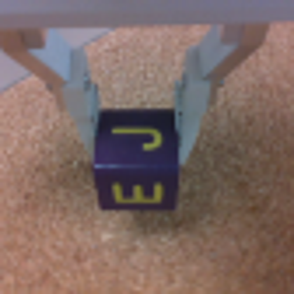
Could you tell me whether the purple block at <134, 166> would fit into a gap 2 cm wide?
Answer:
no
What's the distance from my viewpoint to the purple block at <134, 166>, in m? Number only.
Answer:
0.154
